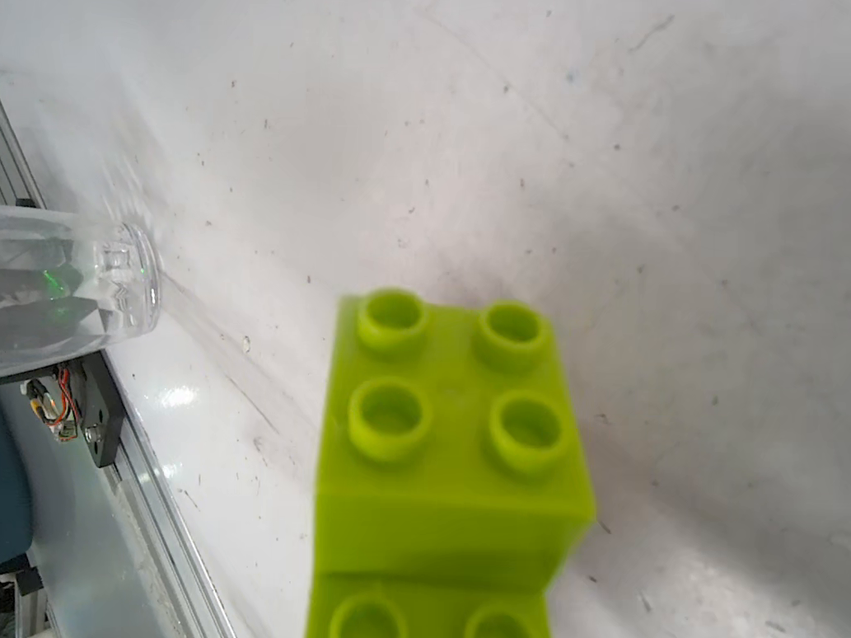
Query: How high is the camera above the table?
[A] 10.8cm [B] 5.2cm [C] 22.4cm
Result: A
